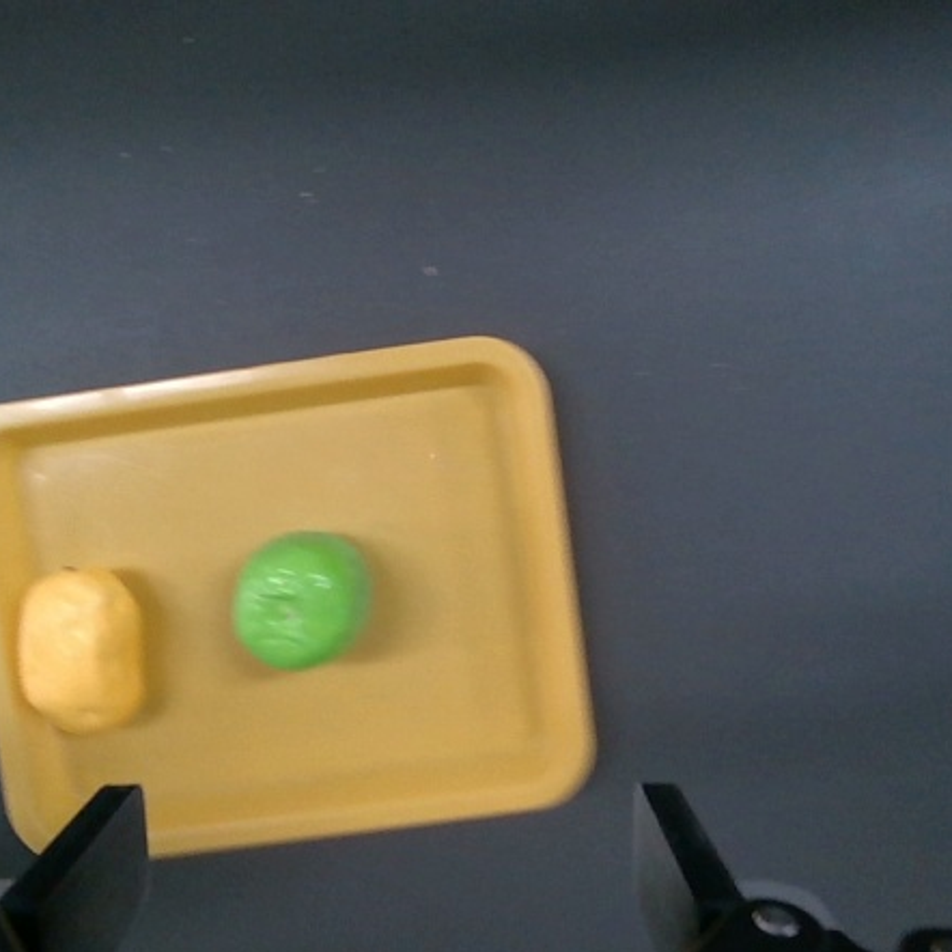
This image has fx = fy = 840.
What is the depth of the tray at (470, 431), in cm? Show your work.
Actual size: about 26.9 cm
Edges: (239, 370), (304, 838)
Size in pixels = sqrt((304 - 239)^2 + (838 - 370)^2) = 472 px
Depth = focal length * actual size / size in pixels = 840 * 26.9 / 472 = 47.9 cm
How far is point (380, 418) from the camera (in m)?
0.48
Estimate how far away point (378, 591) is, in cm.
48.7
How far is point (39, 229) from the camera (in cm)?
47.3
